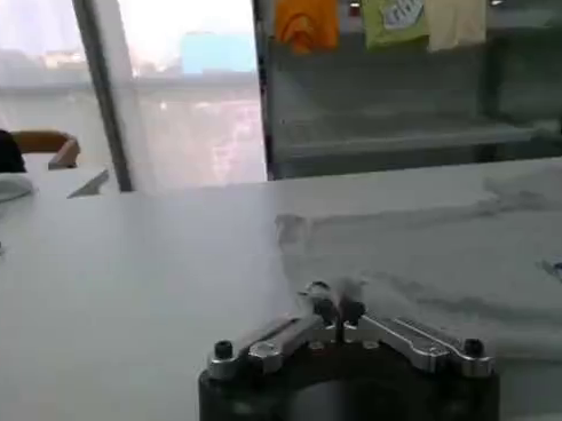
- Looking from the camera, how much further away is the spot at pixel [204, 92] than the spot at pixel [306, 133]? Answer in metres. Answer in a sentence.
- From the viewpoint, the spot at pixel [204, 92] is farther than the spot at pixel [306, 133] by approximately 0.35 m.
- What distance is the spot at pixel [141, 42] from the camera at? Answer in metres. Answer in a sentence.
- From the viewpoint of this photo, the spot at pixel [141, 42] is 1.66 m away.
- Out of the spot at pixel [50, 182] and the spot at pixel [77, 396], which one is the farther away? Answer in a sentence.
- As for the spot at pixel [50, 182] and the spot at pixel [77, 396], the farther away is the spot at pixel [50, 182].
